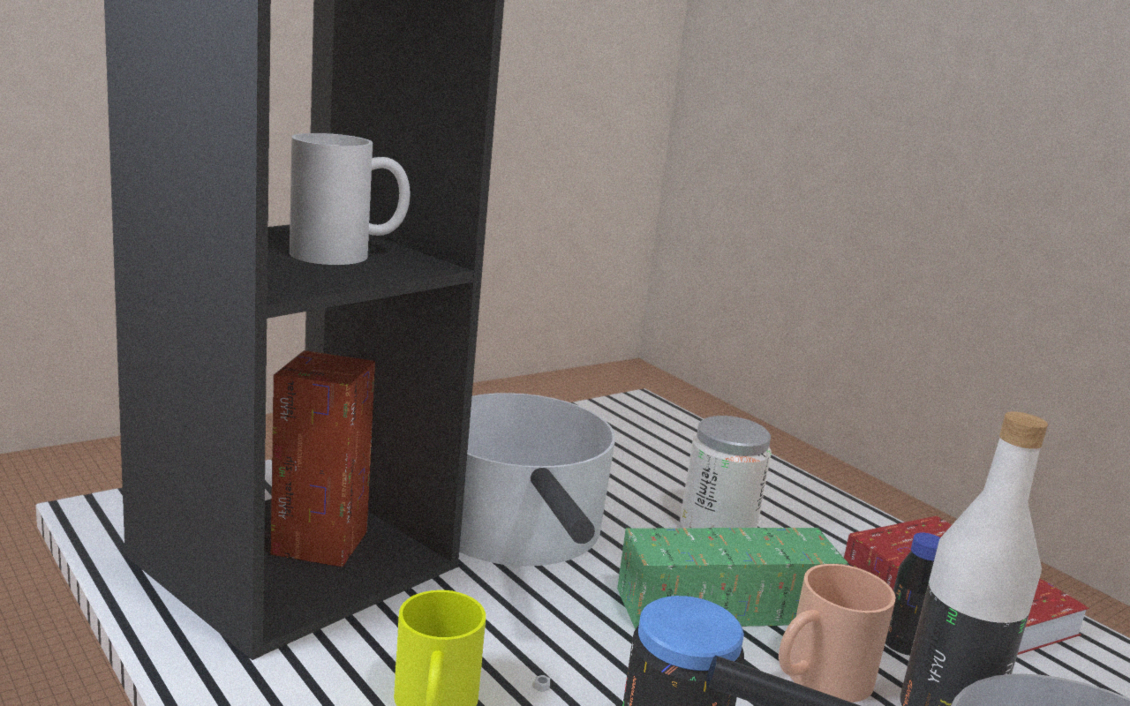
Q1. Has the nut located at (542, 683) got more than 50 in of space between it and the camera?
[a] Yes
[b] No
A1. [b]

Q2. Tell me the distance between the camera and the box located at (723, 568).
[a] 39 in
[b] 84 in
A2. [a]

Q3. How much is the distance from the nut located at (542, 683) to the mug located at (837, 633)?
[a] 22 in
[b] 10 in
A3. [b]

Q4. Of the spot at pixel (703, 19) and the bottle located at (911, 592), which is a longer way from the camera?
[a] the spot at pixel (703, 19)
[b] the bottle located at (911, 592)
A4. [a]

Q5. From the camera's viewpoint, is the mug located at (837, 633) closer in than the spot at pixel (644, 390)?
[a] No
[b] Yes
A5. [b]

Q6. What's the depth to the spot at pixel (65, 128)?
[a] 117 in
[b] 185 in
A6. [a]

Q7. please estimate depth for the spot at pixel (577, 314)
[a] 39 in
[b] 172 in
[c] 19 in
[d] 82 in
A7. [b]

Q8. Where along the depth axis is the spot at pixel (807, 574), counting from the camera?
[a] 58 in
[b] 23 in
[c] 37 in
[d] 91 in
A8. [c]

